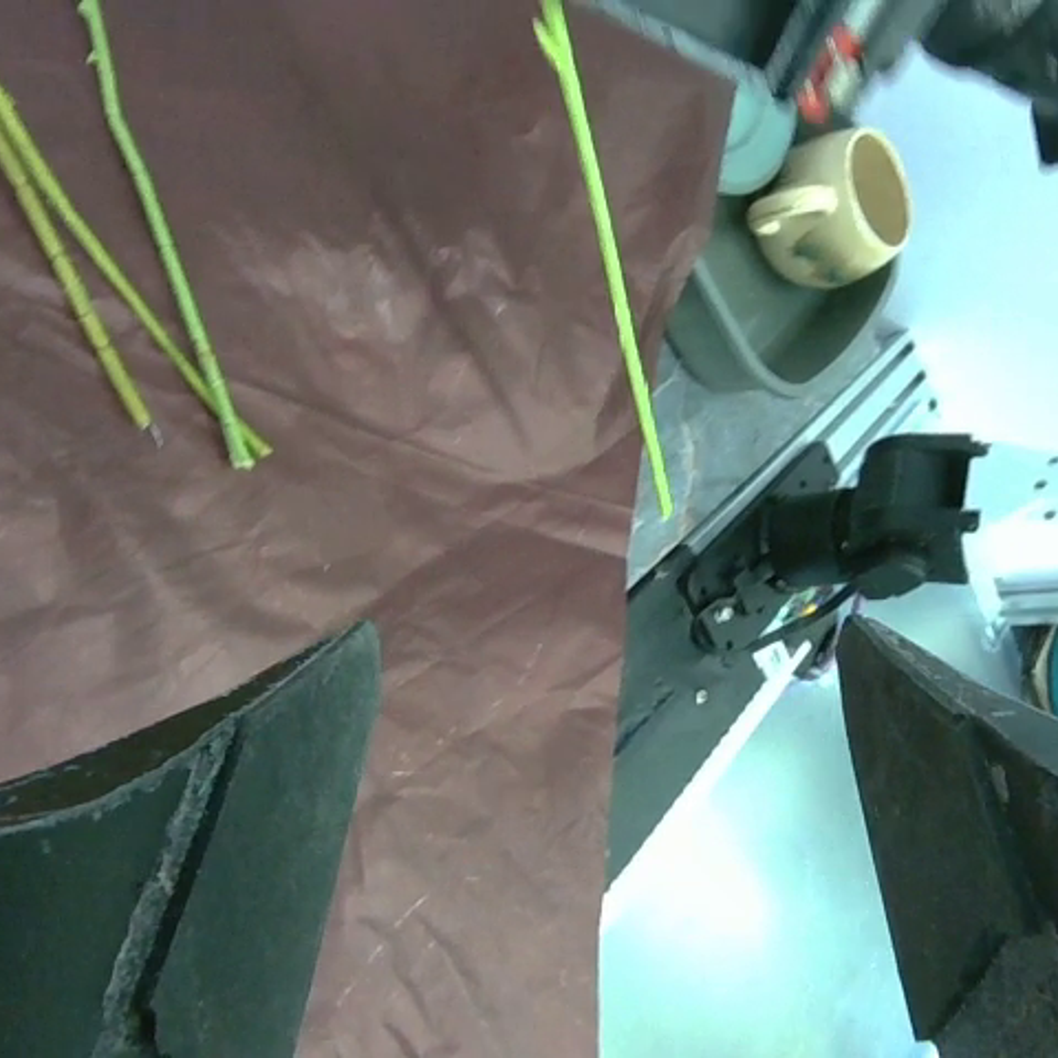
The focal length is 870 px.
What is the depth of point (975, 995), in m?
0.093
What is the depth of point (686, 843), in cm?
50.9
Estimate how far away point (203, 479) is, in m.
0.342
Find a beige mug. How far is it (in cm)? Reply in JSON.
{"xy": [851, 203], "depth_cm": 55.7}
